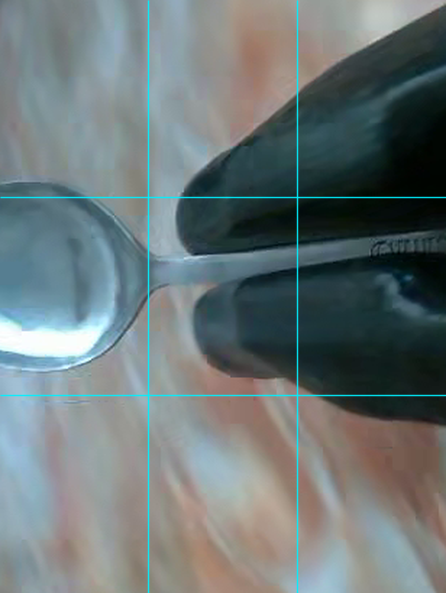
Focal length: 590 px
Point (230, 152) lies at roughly 0.081 meters from the camera.
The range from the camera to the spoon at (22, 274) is 0.123 meters.
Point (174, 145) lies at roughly 0.314 meters from the camera.
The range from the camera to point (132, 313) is 0.117 meters.
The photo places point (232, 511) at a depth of 0.260 meters.
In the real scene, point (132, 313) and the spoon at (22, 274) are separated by 0.026 meters, point to point.
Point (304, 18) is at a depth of 0.231 meters.
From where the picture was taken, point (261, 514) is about 0.243 meters away.
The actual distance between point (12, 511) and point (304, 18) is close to 0.767 meters.
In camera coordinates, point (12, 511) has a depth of 0.793 meters.
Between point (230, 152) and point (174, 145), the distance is 0.242 meters.
